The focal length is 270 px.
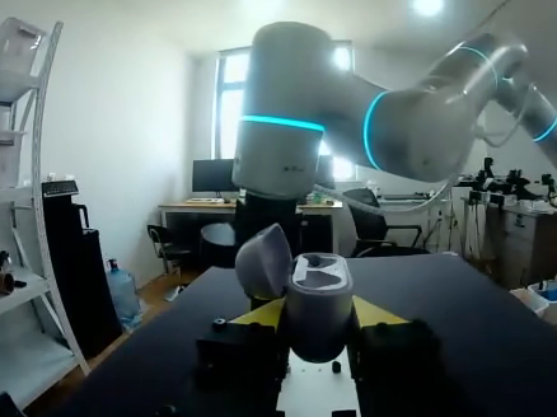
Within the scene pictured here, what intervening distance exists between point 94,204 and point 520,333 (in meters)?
2.305

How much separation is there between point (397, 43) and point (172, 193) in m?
3.169

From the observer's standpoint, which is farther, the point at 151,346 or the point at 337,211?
the point at 337,211

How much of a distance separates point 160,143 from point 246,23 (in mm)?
1527

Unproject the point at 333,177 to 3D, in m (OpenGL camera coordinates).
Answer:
(0.538, 0.305, -2.571)

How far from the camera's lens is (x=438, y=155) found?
0.796ft

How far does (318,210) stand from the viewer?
210.0 cm

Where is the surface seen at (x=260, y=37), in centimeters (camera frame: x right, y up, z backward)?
(-2.6, 18.3, -24.7)

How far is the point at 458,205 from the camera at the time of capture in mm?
2287

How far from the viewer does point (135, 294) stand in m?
1.613

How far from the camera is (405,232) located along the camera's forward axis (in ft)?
7.290

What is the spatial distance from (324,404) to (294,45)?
1.202 ft

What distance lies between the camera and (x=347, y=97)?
0.262 metres

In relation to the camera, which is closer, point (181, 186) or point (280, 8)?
point (280, 8)

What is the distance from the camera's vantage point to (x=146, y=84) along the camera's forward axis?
2.199 meters

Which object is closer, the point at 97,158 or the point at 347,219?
the point at 97,158

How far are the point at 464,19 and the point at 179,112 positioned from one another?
10.898ft

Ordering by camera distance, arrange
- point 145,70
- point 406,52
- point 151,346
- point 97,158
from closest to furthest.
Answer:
point 151,346, point 97,158, point 145,70, point 406,52

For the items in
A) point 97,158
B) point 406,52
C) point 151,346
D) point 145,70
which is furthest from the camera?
point 406,52

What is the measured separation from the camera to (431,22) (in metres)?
1.951

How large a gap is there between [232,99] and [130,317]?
265.0 centimetres

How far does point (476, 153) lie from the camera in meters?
2.316

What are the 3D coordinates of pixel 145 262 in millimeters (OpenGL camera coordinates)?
(-1284, -517, -2310)
